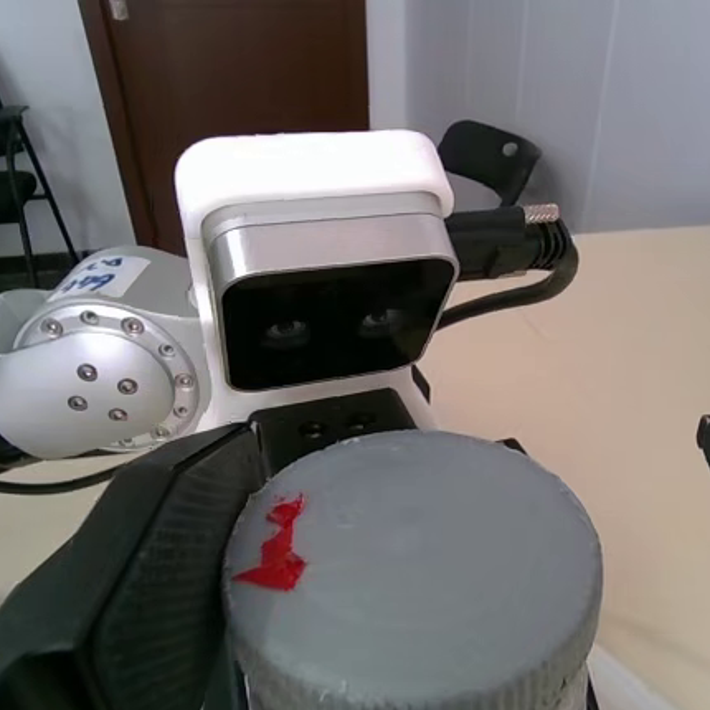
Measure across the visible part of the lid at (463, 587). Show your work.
True size ~ 4.4 cm
Edge pixels: (226, 603), (602, 578)
Apparent size = sqrt((602 - 226)**2 + (603 - 578)**2) = 377 px
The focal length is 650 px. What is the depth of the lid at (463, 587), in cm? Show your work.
Distance = focal length * true size / apparent size = 650 * 4.4 / 377 = 7.6 cm
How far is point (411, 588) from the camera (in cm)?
7.5
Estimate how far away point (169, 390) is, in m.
0.20
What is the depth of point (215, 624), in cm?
7.6
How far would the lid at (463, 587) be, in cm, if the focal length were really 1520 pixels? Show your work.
Distance = focal length * true size / apparent size = 1520 * 4.4 / 377 = 17.7 cm
